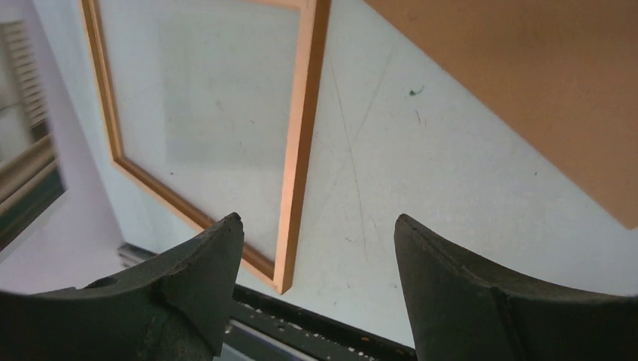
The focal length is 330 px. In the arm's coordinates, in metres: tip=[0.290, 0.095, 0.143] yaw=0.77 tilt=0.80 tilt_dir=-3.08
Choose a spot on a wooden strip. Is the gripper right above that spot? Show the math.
Wooden strip: at (293, 204)
Spot straight below the gripper: (428, 147)
Error right in the picture ~ -0.125 m
Error up in the picture ~ -0.083 m
Picture right, in the arm's axes = (cos(yaw), sin(yaw)) = (cos(0.77), sin(0.77)) = (0.718, 0.696)
Picture up, in the arm's axes = (-sin(yaw), cos(yaw)) = (-0.696, 0.718)
Move = error right * picture right + error up * picture up = -0.125 * (0.718, 0.696) + (-0.083) * (-0.696, 0.718) = (-0.032, -0.147) m
New position = tip + move = (0.290, 0.095) + (-0.032, -0.147) = (0.258, -0.052) m
Length of the move = sqrt((-0.032)**2 + (-0.147)**2) = 0.150 m
Lined up (within 0.02 m)? 0.150 >= 0.02, so no
